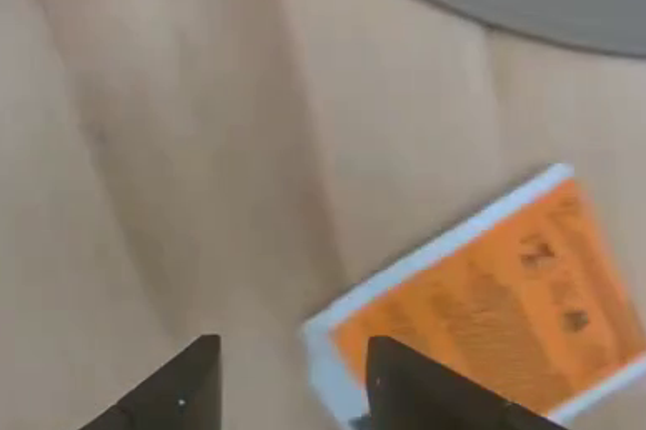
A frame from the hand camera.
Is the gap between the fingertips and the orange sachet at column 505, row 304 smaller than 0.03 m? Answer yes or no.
no
